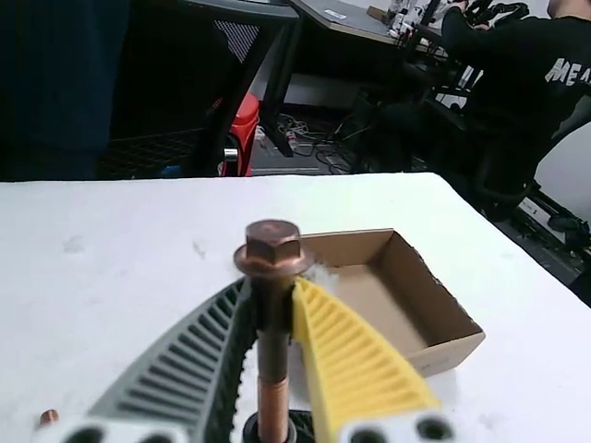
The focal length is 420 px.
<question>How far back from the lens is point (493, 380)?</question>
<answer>About 44cm.</answer>
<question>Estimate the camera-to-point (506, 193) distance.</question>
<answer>About 184cm.</answer>
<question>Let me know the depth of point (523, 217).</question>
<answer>About 251cm.</answer>
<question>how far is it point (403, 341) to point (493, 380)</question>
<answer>About 10cm.</answer>
